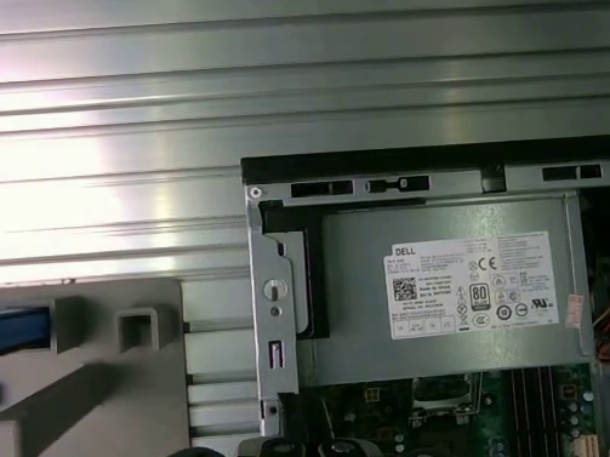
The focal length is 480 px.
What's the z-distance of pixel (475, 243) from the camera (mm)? 224 millimetres
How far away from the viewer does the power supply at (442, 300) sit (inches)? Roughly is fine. 9 inches
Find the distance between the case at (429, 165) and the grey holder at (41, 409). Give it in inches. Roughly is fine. 9 inches
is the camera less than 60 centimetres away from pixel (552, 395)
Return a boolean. True
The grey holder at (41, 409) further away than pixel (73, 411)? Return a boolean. False
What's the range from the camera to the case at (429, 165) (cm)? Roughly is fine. 21 centimetres
